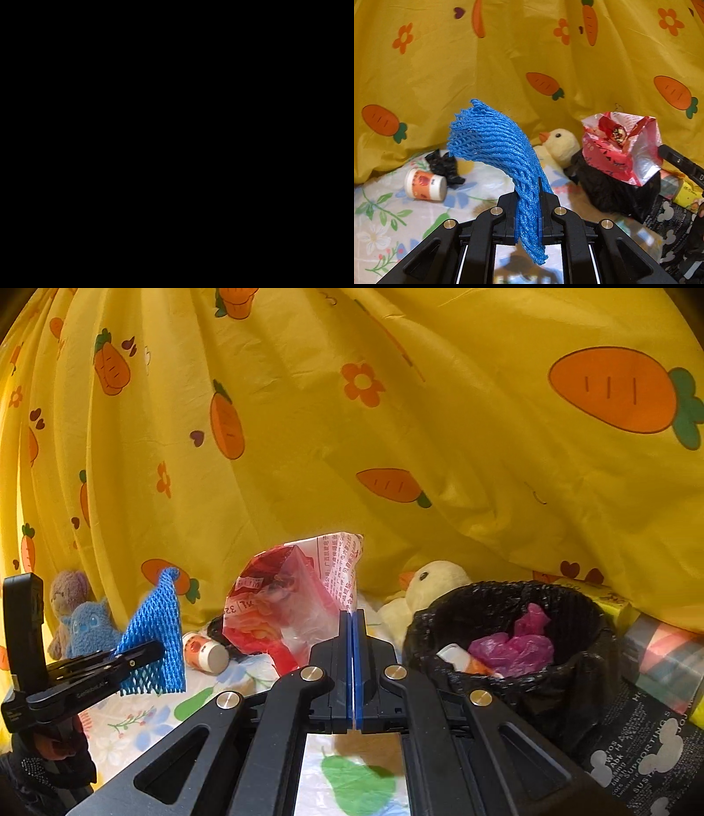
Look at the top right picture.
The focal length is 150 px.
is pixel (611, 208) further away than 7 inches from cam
Yes
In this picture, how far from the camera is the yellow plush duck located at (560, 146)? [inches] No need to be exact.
Approx. 19 inches
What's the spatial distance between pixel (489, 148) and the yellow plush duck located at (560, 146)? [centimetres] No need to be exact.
Approx. 39 centimetres
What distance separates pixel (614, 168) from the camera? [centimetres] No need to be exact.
Approx. 17 centimetres
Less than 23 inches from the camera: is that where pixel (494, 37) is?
Yes
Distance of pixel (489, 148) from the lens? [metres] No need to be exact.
Approx. 0.12 metres
